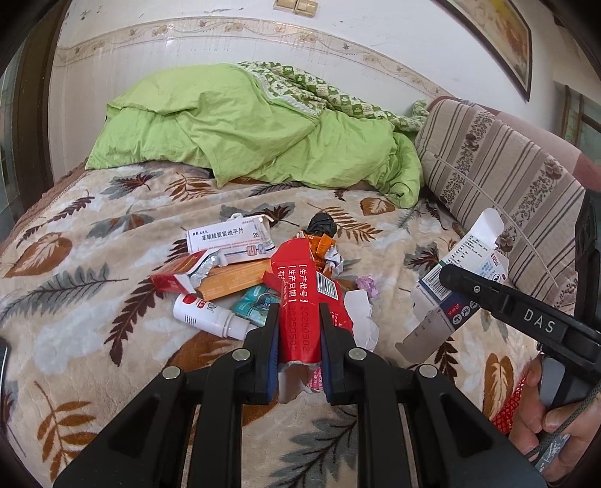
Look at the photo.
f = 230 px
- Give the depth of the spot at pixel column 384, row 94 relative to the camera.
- about 857 mm
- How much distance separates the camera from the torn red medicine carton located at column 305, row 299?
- about 102 mm
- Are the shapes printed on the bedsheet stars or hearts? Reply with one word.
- Leaves
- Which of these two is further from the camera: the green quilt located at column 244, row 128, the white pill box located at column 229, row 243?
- the green quilt
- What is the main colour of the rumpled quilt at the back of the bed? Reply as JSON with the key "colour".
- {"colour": "green"}
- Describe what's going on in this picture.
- A small heap of packets, boxes and other items lies on a patterned bedsheet, with a rumpled quilt and a striped cushion behind it. Black gripper jaws reach in from the bottom over a torn piece of packaging. At the right, a hand holds another black gripper near an opened carton.
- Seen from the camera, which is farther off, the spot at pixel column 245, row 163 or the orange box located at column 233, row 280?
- the spot at pixel column 245, row 163
